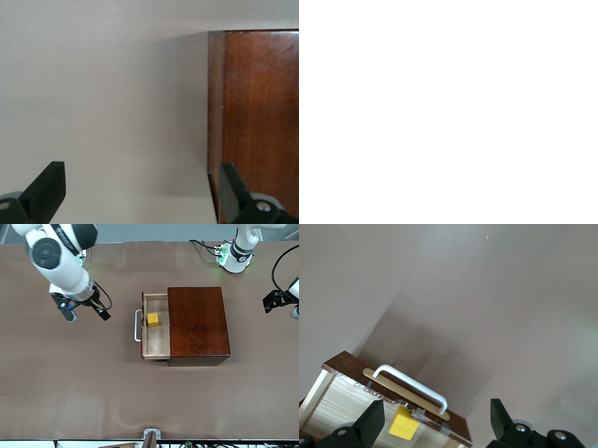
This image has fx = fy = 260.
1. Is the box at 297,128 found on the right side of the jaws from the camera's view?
yes
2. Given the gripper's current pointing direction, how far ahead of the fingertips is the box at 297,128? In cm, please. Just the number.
22.4
